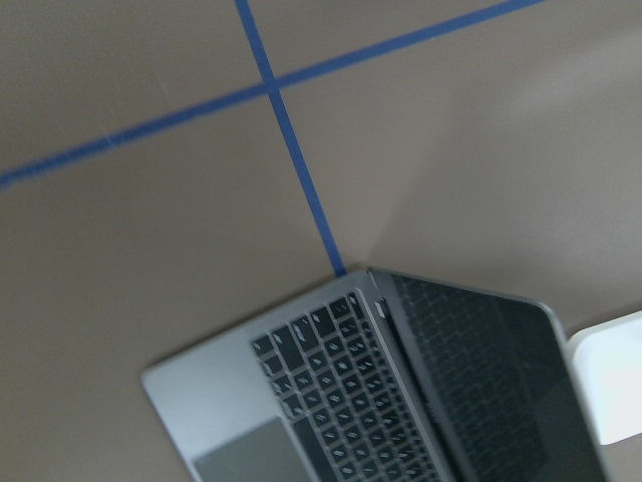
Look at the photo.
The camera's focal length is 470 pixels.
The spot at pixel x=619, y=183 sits 17.8 inches from the camera.
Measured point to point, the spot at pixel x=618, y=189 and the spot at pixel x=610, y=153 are 1.4 inches apart.
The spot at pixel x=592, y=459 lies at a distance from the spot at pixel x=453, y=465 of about 9.0 inches.
